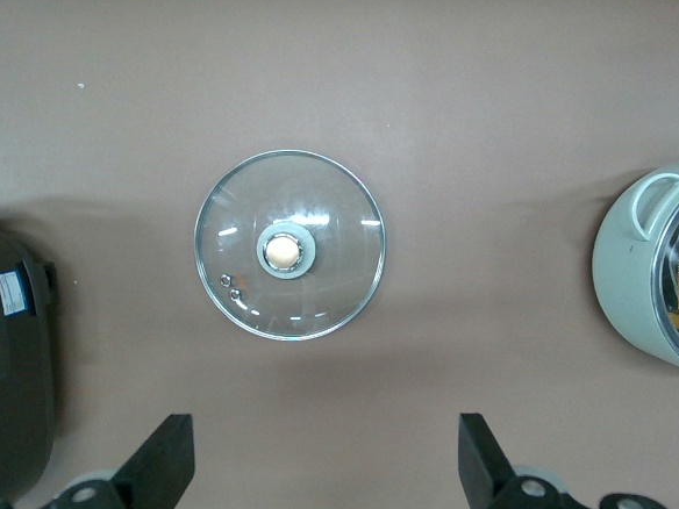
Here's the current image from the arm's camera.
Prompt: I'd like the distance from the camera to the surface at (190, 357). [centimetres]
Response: 59.1

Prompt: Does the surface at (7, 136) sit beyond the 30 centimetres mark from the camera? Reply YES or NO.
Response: YES.

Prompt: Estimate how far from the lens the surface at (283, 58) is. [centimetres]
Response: 54.9

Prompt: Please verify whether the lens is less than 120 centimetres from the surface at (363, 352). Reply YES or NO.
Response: YES.

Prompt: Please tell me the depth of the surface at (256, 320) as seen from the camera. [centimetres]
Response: 58.3

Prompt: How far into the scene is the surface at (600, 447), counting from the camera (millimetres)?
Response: 587

